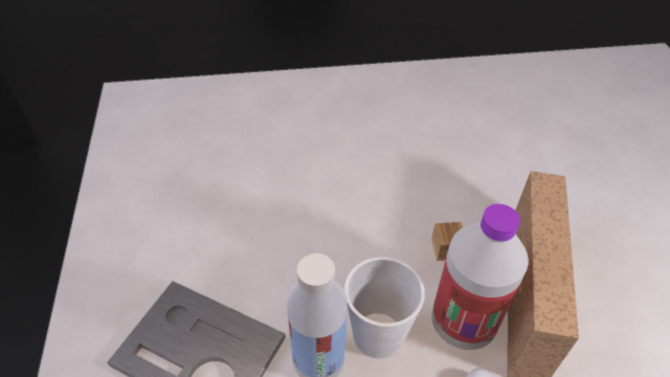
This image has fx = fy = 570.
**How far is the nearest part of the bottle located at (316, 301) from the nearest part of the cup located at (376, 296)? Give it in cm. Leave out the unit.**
0.4

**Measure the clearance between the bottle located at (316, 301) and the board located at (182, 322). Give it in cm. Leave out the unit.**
1.5

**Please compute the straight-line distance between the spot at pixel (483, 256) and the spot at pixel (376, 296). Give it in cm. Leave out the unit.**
13.9

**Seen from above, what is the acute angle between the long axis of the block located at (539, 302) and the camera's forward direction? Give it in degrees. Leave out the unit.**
11

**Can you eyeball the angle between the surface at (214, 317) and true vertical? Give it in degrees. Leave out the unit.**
89

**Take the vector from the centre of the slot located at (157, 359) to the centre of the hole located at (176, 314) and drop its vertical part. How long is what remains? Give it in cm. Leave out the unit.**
5.0

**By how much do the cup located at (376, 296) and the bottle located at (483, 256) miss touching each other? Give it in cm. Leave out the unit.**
2.2

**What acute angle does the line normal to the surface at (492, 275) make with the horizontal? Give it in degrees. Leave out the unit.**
33

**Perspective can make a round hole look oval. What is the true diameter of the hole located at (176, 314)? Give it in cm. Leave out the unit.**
2.2

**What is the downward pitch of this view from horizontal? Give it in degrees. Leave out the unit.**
48

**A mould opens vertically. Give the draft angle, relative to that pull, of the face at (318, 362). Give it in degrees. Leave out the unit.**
0

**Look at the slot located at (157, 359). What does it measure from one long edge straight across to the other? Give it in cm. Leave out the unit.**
1.1

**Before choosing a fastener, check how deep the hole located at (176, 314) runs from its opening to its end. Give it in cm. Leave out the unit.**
0.5

